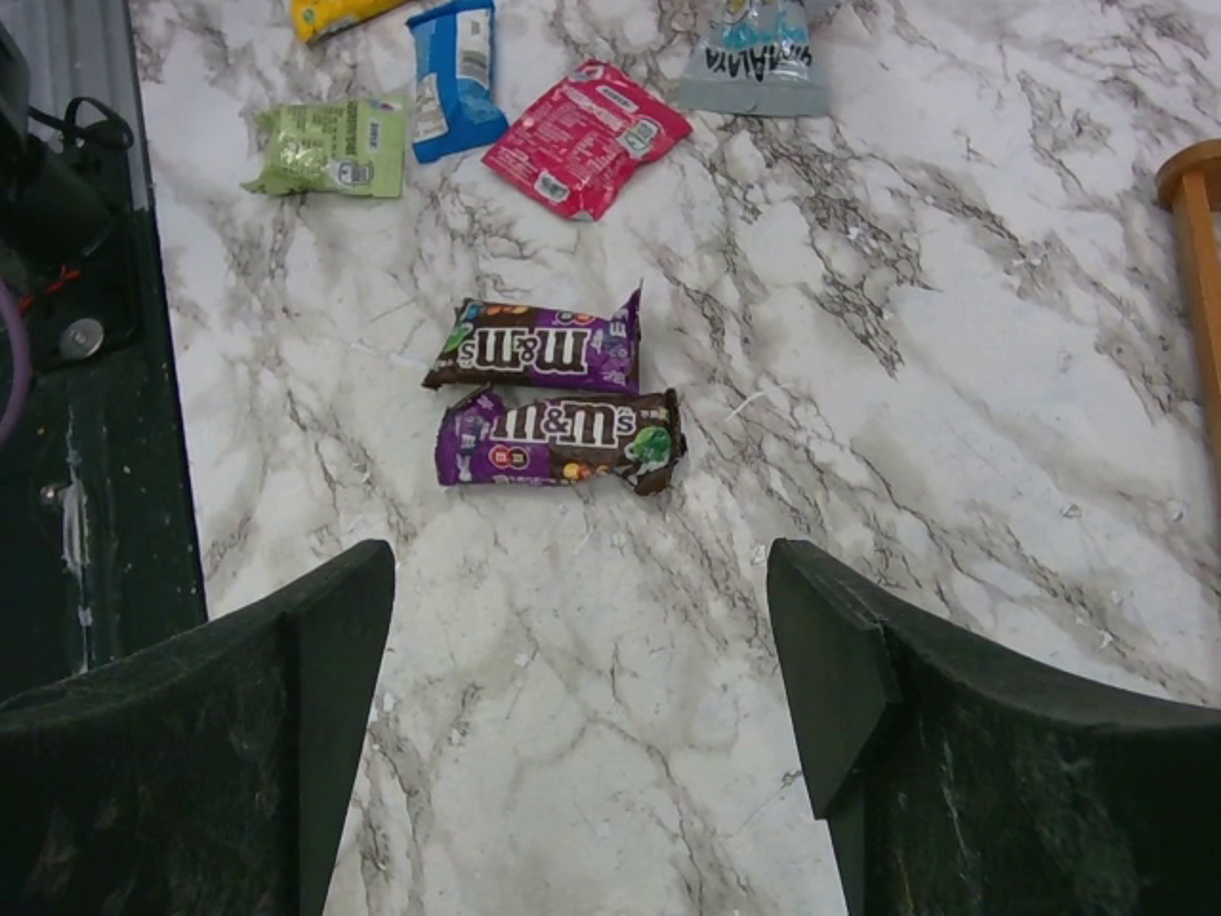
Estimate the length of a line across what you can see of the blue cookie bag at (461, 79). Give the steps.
True size ≈ 4.7 cm
Endpoints: (419, 82), (493, 78)
Apparent size = √((493 − 419)² + (82 − 78)²) = 74 px
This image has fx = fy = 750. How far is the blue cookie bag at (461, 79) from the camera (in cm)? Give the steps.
Depth = focal length × true size / apparent size = 750 × 4.7 / 74 = 47.6 cm
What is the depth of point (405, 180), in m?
0.48
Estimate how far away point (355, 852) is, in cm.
33.6
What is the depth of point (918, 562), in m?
0.35
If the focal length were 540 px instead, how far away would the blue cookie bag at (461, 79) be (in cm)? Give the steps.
Depth = focal length × true size / apparent size = 540 × 4.7 / 74 = 34.3 cm
